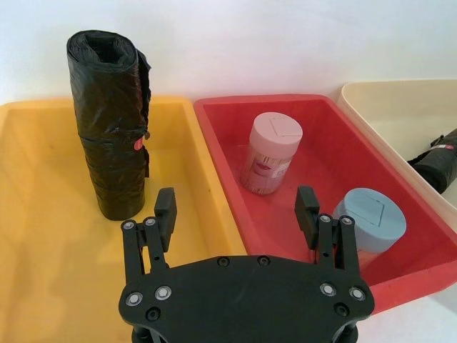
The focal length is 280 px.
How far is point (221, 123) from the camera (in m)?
0.34
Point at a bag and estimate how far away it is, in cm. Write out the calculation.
Location: (107, 128)
Endpoints: (77, 129), (148, 120)
Size in the image = √((148 - 77)² + (129 - 120)²) = 72 px
True size ≈ 5.0 cm
Depth = focal length · true size / size in the image = 280 · 5.0 / 72 = 19.4 cm
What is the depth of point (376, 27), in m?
0.35
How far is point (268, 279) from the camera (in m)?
0.11
